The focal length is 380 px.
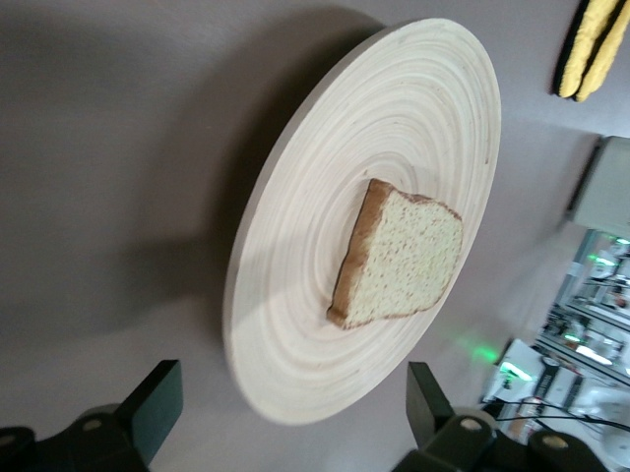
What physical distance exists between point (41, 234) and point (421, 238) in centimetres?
27.1

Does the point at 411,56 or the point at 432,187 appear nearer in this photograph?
the point at 411,56

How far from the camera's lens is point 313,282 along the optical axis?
11.07 inches

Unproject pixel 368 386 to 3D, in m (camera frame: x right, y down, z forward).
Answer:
(0.048, 0.140, 0.362)

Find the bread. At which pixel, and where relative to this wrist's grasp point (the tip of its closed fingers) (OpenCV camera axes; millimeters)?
(405, 257), offset (85, -48, 162)

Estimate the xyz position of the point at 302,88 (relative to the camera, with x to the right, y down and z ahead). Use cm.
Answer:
(-0.9, -9.0, 22.6)

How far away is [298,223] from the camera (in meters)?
0.239

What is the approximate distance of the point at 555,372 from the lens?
111.1 cm

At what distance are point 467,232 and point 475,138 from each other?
10.2 centimetres

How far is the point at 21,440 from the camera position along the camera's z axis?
0.096 metres

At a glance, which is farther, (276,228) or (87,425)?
(276,228)

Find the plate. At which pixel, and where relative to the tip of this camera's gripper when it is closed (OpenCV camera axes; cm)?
(325, 226), offset (1.5, -7.2, 10.5)

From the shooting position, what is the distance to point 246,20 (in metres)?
0.183

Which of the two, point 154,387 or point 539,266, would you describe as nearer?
point 154,387

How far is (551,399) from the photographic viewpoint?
109.7 cm

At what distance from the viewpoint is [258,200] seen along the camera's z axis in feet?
0.565

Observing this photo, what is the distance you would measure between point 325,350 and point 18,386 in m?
0.202

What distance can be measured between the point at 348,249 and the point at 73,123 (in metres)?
0.201

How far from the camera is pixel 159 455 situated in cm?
25.2
